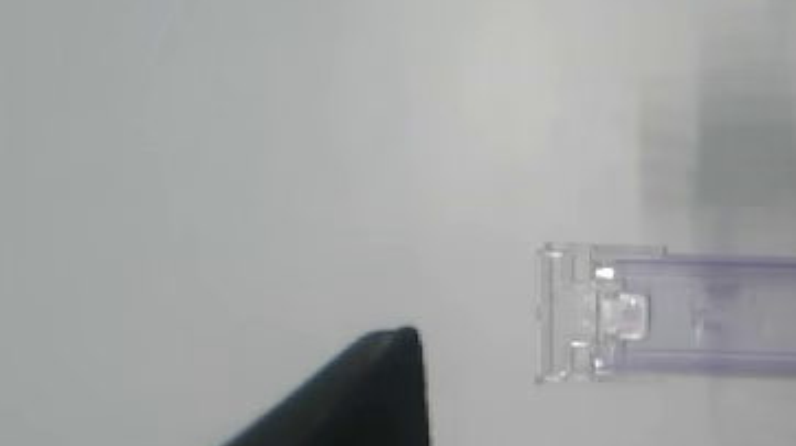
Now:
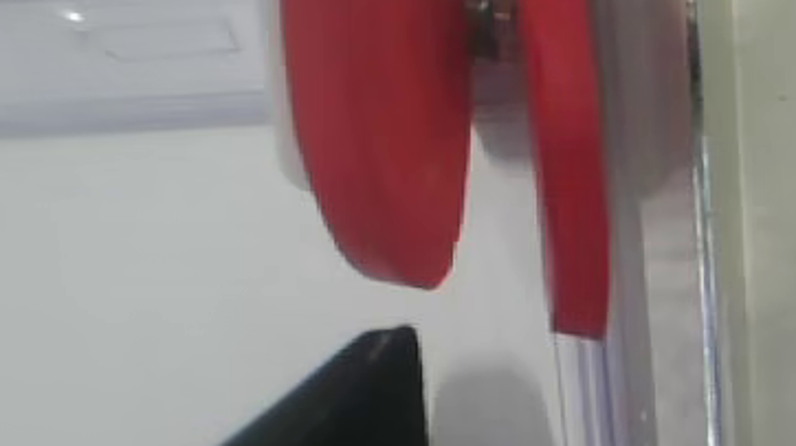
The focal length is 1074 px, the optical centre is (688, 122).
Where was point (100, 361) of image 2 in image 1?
[759, 114]
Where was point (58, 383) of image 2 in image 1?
[723, 130]
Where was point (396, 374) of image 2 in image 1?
on the gripper
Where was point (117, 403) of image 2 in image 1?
[766, 151]
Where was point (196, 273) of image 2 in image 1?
out of view
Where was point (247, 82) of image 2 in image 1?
out of view
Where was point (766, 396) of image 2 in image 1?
out of view
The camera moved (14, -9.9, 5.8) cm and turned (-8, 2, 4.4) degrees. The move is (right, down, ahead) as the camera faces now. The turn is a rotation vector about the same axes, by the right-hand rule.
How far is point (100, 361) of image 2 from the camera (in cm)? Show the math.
Match in image 1: (759, 114)
Lens distortion: small
With the camera's turn undone = (759, 114) rotated by (8, -2, -4.4) degrees = (715, -41)
Shift in x = 715 - 100 = 615 px
Pixels from centre = 715 - 688 = 27 px
Depth = (focal length * move right - pixels from centre * move ahead) / shift = (1074 * 14 - 27 * 5.8) / 615 = (15036 - 156.6) / 615 = 14879.4 / 615 = 24.2 cm
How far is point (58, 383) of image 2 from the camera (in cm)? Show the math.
Match in image 1: (723, 130)
Lens distortion: small
With the camera's turn undone = (723, 130) rotated by (8, -2, -4.4) degrees = (680, -22)
Shift in x = 680 - 58 = 622 px
Pixels from centre = 680 - 688 = -8 px
Depth = (focal length * move right - pixels from centre * move ahead) / shift = (1074 * 14 - (-8) * 5.8) / 622 = (15036 - (-46.4)) / 622 = 15082.4 / 622 = 24.2 cm
